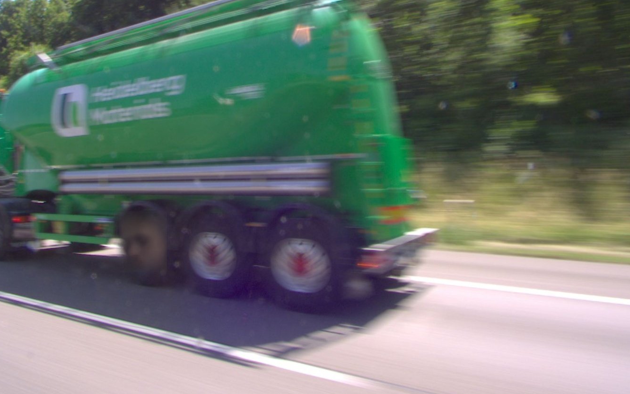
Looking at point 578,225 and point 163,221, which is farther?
point 578,225

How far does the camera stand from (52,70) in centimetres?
803

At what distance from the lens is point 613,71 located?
52.1 feet

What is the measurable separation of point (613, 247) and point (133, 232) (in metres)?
10.1

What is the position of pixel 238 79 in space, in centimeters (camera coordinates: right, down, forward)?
(-97, -141, 567)

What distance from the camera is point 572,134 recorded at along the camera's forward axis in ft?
46.4

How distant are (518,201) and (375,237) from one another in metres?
10.2

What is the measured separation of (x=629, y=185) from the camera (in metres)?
12.5

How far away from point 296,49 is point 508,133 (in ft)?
38.0

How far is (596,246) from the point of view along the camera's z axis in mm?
10983

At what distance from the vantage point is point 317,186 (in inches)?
208

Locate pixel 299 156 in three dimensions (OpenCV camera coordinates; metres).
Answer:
(-0.20, -0.47, 5.67)

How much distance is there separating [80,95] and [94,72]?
0.43m

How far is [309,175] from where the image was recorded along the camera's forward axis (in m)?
5.39

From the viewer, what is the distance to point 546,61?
60.0 ft

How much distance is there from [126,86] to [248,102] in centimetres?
233

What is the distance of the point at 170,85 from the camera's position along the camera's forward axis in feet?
20.4

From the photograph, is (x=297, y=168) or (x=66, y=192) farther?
(x=66, y=192)

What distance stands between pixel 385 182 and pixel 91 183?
18.2 feet

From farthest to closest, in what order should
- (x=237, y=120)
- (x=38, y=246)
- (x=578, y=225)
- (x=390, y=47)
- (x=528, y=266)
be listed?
(x=578, y=225) > (x=528, y=266) > (x=38, y=246) > (x=237, y=120) > (x=390, y=47)

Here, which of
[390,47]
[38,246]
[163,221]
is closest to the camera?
[390,47]

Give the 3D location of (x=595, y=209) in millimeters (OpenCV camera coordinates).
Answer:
(7147, 281, 12764)

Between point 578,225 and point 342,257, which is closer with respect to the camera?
point 342,257
